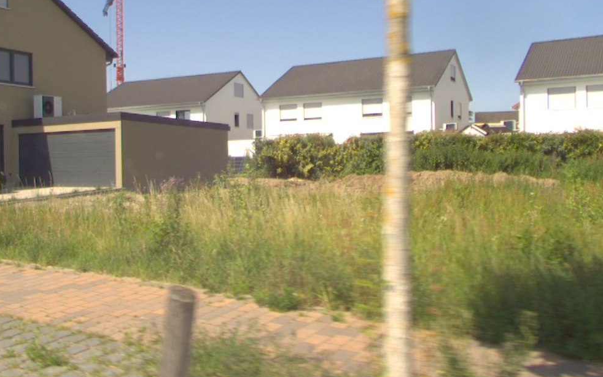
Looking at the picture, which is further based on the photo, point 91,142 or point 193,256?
point 91,142

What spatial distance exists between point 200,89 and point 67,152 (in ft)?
114

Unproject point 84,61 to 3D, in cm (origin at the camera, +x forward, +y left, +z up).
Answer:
(2593, 978, 549)

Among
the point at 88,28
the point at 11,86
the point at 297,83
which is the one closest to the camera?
the point at 11,86

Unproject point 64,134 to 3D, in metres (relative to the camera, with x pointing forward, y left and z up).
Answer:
(21.32, 8.78, 1.89)

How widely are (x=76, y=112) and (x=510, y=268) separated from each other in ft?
75.6

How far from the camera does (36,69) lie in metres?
23.4

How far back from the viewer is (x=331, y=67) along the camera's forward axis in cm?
5323

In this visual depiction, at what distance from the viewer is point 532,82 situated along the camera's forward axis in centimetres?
4090

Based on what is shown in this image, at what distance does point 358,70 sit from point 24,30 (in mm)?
32498

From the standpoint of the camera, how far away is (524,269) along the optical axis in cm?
616

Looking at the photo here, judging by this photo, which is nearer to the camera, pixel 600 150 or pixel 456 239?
pixel 456 239

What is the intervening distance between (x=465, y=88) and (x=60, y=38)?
38.6 m

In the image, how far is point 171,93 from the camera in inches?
2214

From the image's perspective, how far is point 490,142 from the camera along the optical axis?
30737 mm

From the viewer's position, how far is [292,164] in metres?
35.1

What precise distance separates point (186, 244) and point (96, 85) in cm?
2137

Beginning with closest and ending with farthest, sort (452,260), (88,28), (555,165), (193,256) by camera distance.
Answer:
(452,260) < (193,256) < (88,28) < (555,165)

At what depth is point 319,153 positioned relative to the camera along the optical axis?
34.4 metres

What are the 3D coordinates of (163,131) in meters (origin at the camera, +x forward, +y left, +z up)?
(22.31, 5.24, 2.07)

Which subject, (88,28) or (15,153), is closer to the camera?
(15,153)

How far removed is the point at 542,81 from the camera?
133 ft

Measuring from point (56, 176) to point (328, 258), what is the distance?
17.5 metres
